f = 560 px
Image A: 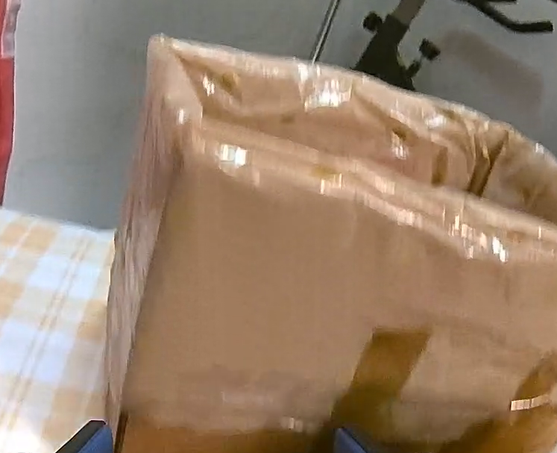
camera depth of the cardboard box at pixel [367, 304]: 22 cm.
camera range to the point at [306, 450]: 26 cm.
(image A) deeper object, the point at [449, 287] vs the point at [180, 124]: The point at [449, 287].
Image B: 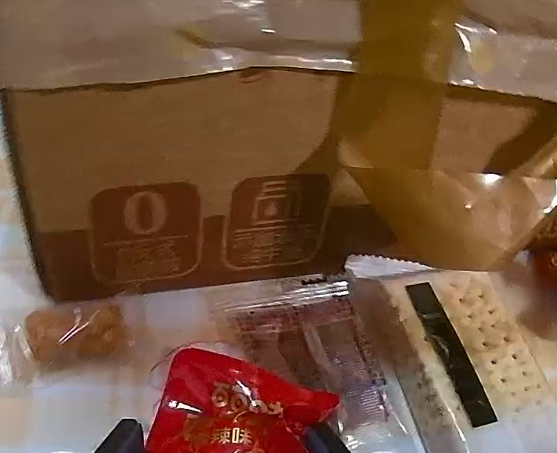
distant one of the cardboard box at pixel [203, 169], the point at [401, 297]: The point at [401, 297].
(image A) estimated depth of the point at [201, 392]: 23 cm.
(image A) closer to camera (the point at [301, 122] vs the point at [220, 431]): The point at [220, 431].
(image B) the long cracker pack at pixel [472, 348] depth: 18 cm.
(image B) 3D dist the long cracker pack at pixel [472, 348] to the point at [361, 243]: 6 cm.
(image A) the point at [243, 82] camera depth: 36 cm.
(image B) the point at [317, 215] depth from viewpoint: 19 cm.
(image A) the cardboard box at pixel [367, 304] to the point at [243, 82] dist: 19 cm.
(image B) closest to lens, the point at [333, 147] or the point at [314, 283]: The point at [333, 147].
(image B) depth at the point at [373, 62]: 15 cm.
